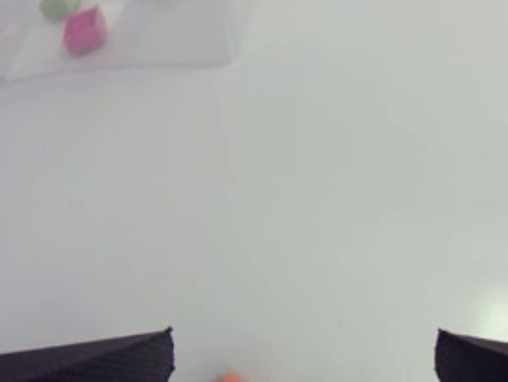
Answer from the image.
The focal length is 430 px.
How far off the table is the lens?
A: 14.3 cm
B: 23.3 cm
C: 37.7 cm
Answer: B
